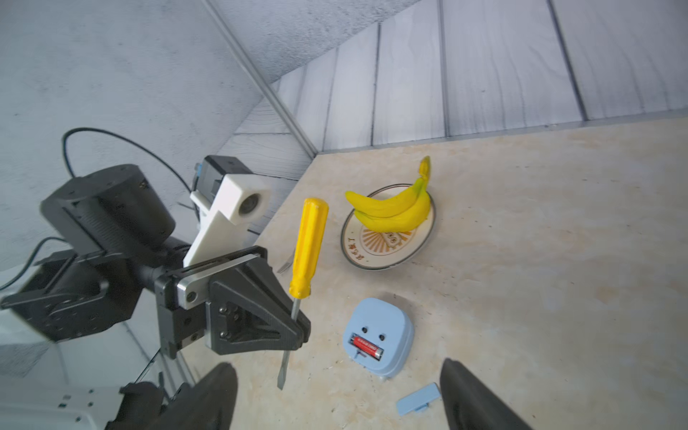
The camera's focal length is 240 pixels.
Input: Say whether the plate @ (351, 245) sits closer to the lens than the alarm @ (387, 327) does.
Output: no
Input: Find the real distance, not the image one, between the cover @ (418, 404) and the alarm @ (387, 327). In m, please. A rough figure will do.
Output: 0.09 meters
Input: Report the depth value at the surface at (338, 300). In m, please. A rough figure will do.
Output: 0.45 meters
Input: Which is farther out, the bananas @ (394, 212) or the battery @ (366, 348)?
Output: the bananas
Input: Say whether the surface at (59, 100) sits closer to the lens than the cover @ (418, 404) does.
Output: no
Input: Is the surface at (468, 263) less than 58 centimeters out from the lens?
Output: yes
